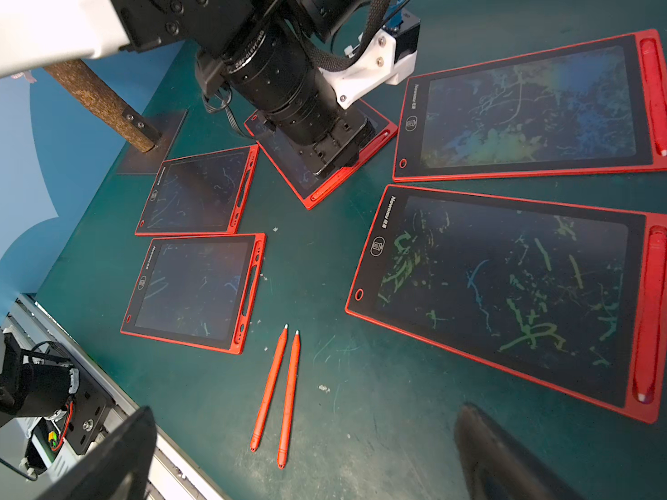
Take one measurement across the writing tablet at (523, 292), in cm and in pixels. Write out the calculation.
Actual span: about 14.5 cm
Endpoints: (498, 368), (553, 203)
Span in the image = sqrt((553 - 498)^2 + (368 - 203)^2) = 174 px
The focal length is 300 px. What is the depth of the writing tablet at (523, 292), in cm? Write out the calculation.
Depth = focal length * actual span / span in the image = 300 * 14.5 / 174 = 25.0 cm
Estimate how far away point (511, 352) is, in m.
0.24
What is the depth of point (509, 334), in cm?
24.9
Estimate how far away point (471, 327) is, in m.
0.26
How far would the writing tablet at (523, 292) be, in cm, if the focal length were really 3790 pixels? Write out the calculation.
Depth = focal length * actual span / span in the image = 3790 * 14.5 / 174 = 315.8 cm
